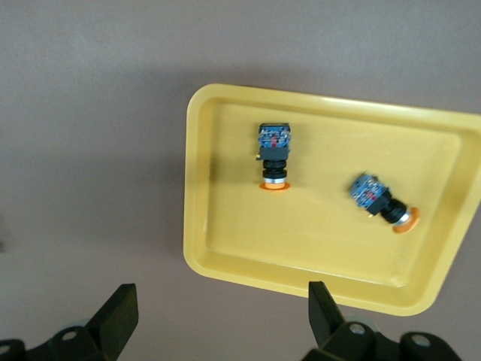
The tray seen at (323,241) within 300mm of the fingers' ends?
yep
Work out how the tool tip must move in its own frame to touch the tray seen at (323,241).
right 122mm, down 46mm, forward 221mm
